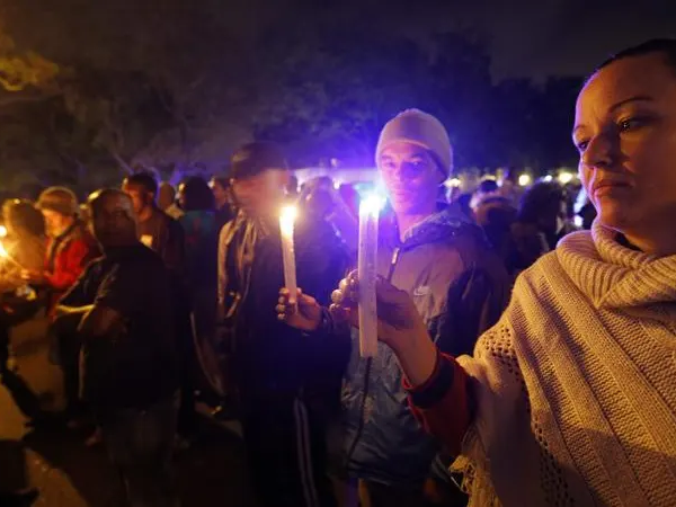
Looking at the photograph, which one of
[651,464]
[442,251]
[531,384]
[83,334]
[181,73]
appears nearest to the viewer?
[651,464]

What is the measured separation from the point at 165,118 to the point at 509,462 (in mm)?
23935

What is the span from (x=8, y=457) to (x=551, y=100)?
3575 cm

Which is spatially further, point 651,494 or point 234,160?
point 234,160

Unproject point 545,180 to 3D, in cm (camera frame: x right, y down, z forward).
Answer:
(262, -91, 624)

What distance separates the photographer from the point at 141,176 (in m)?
6.00

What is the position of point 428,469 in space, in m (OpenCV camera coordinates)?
(0.42, 1.00, 2.31)

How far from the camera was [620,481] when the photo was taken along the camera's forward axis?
127 centimetres

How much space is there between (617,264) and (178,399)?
10.4 feet

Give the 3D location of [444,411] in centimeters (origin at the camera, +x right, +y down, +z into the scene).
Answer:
(32, 48, 152)

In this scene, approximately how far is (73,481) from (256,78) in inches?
780

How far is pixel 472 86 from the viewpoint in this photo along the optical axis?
26359 millimetres

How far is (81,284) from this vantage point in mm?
3376

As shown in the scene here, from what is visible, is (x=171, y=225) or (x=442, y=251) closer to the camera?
(x=442, y=251)

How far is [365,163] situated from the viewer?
81.5 ft

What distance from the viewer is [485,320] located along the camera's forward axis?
238 cm

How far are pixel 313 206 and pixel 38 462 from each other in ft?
12.5

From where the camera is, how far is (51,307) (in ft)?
16.7

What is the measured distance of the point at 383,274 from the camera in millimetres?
2645

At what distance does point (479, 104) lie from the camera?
89.1 ft

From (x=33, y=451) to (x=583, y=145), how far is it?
5.84 meters

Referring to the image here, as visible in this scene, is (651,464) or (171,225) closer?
(651,464)

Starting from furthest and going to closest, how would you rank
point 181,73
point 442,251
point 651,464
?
point 181,73 > point 442,251 > point 651,464
